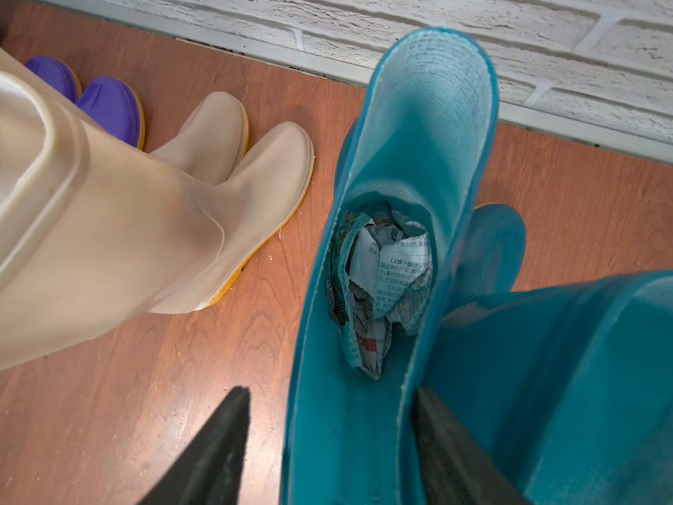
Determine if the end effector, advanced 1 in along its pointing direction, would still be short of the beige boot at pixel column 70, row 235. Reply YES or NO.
YES
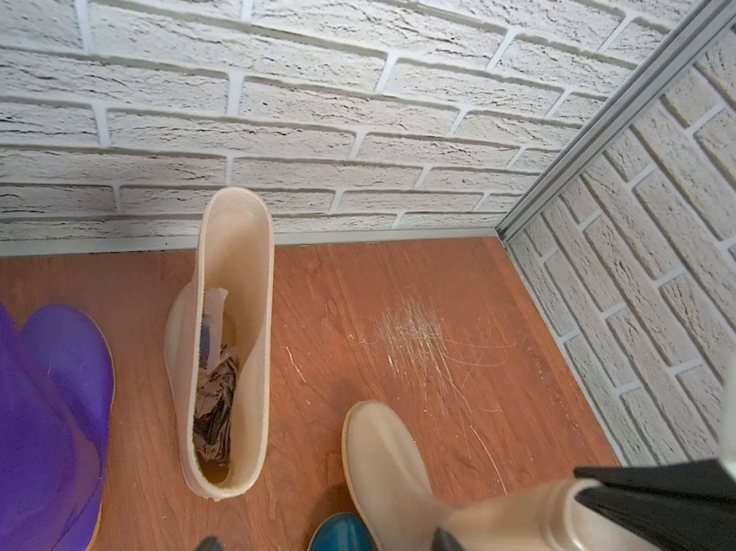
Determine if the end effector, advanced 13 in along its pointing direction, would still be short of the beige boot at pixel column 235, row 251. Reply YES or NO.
NO
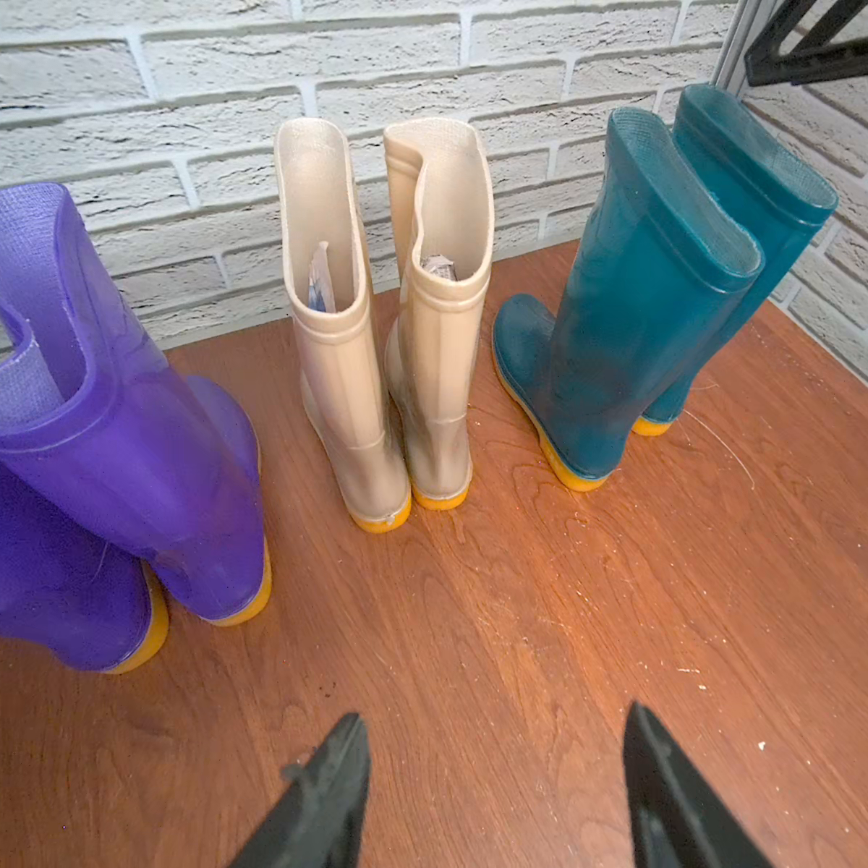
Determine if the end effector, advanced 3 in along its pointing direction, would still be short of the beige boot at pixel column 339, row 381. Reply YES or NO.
YES
